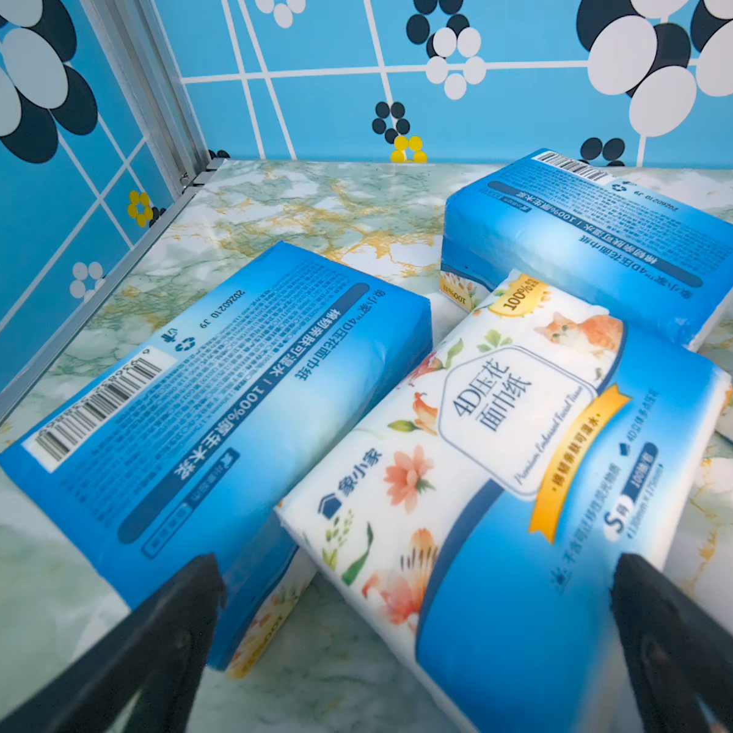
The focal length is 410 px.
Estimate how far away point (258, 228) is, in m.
0.332
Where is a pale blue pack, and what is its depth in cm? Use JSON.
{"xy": [162, 464], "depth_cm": 12.3}
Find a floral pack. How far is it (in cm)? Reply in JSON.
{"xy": [516, 469], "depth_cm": 11.7}
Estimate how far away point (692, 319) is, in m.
0.159
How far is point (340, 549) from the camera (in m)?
0.107
